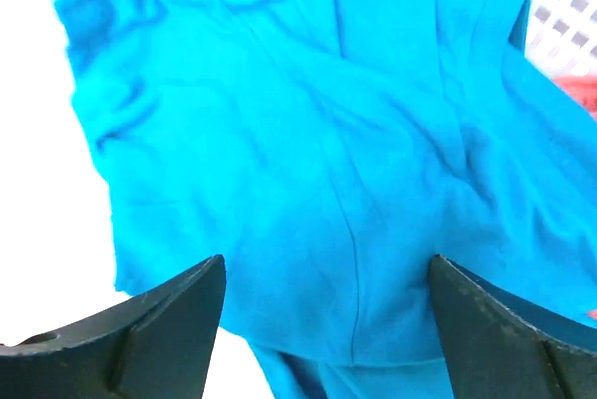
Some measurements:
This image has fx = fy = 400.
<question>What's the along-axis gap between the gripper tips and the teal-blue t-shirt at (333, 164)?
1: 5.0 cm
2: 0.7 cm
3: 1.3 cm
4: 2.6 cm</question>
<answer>1</answer>
